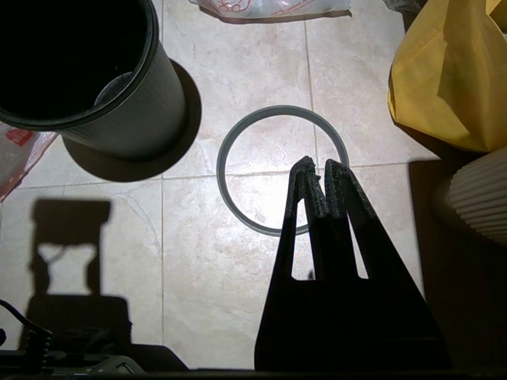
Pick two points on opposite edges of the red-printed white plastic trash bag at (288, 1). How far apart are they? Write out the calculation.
Physical span ≈ 33.2 cm
Opposite edges: (191, 1), (349, 1)
Span in pixels = 349 - 191 = 158 px
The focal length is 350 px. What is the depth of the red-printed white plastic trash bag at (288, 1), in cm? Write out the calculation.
Distance from the camera = focal length × physical span / span in pixels = 350 × 33.2 / 158 = 73.5 cm
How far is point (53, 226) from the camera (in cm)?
66.2
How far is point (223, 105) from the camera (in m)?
0.712
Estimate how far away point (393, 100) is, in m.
0.711
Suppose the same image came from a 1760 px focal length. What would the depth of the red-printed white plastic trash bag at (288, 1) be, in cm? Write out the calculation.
Distance from the camera = focal length × physical span / span in pixels = 1760 × 33.2 / 158 = 369.8 cm
